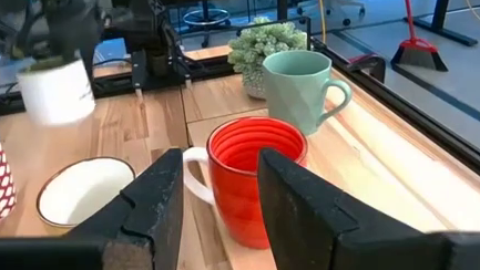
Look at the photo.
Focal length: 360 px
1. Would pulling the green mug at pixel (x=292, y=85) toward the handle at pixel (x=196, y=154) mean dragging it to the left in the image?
yes
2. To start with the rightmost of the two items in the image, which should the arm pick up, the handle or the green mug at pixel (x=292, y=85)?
the green mug
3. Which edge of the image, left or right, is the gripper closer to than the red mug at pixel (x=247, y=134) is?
left
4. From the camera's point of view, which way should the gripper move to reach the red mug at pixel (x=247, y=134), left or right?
right
